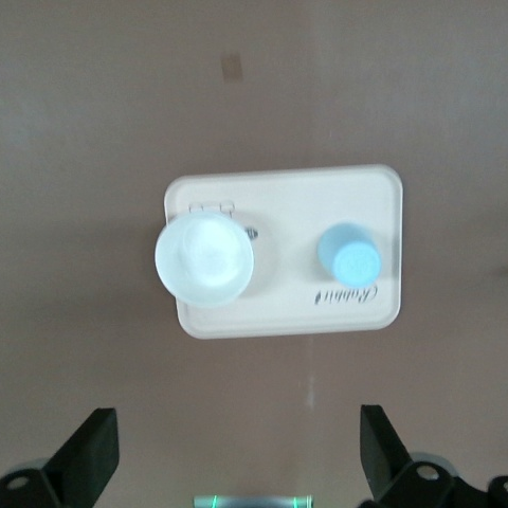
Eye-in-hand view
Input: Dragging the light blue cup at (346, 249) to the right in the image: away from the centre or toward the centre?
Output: away from the centre
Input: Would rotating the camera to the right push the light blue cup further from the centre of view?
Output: no
